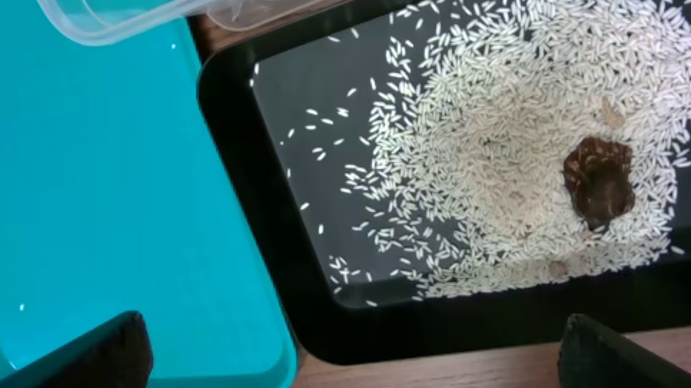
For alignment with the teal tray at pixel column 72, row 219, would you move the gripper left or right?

Left

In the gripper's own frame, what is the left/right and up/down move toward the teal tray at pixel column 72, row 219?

Left 20.4 centimetres, down 10.1 centimetres

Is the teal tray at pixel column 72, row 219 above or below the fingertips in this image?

Above

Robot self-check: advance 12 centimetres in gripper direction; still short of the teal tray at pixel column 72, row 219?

Yes

